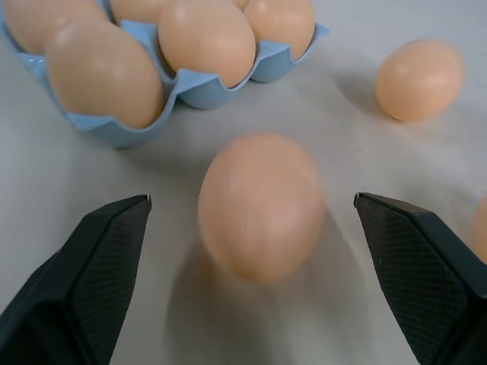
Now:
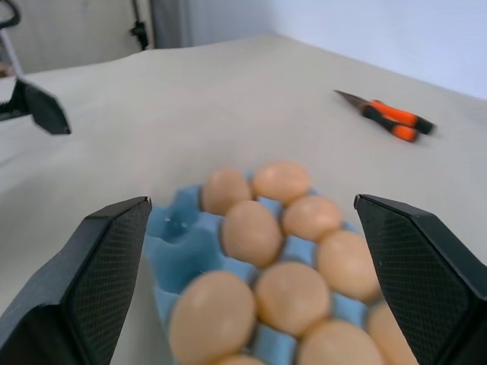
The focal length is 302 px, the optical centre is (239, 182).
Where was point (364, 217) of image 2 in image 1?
on the gripper
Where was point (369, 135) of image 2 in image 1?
out of view
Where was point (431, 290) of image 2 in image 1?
on the gripper
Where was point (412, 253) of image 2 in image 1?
on the gripper
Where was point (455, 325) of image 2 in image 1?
on the gripper
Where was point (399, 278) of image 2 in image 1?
on the gripper
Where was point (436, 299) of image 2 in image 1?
on the gripper
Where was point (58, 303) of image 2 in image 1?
on the gripper
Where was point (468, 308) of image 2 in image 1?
on the gripper
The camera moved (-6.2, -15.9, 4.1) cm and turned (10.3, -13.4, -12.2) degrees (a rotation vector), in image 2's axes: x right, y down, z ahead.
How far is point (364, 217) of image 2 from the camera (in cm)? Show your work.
In image 1: it moves with the camera, so can't triangulate
Estimated depth ≈ 10.1 cm
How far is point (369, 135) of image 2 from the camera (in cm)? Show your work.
In image 1: out of view, so can't triangulate
Estimated depth ≈ 37.9 cm
